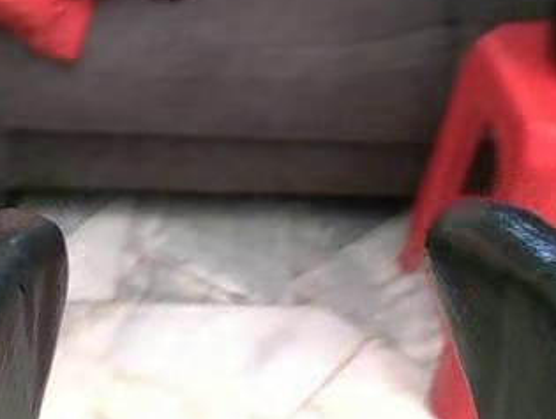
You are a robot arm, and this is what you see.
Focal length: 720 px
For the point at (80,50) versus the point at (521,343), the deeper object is the point at (80,50).
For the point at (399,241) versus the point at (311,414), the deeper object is the point at (399,241).
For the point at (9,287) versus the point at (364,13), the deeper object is the point at (364,13).
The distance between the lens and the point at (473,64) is 936 mm.
